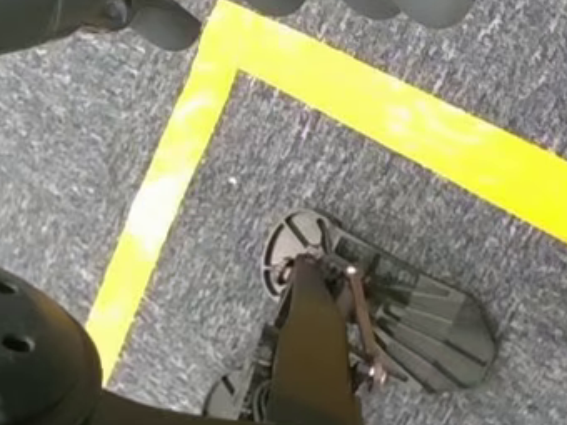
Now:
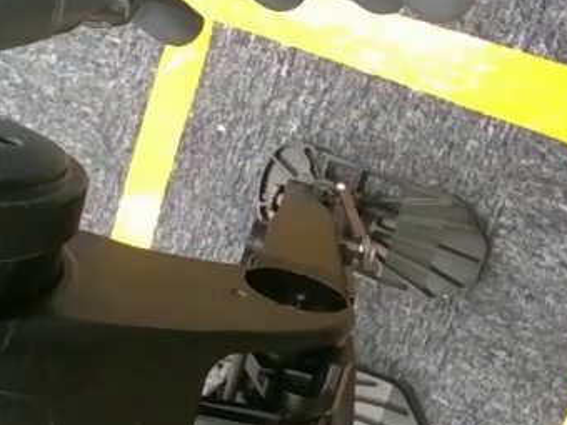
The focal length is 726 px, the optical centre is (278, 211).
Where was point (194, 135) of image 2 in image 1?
[203, 183]
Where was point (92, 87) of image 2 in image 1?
[104, 115]
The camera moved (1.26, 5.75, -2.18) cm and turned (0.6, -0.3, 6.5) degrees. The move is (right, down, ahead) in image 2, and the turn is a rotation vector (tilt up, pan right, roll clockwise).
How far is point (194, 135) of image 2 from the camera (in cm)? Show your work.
Match in image 1: (203, 183)
Lens distortion: small
With the camera's turn undone = (203, 183) rotated by (-0.6, 0.3, -6.5) degrees = (205, 199)
Parallax in y = 199 − 135 = 64 px
Pixels from centre = 199 − 211 = -12 px
Depth = (focal length × move down − pixels from centre × move ahead) ÷ parallax = (726 × 5.75 − (-12) × (-2.18)) ÷ 64 = (4174.5 − 26.16) ÷ 64 = 4148.34 ÷ 64 = 64.8 cm
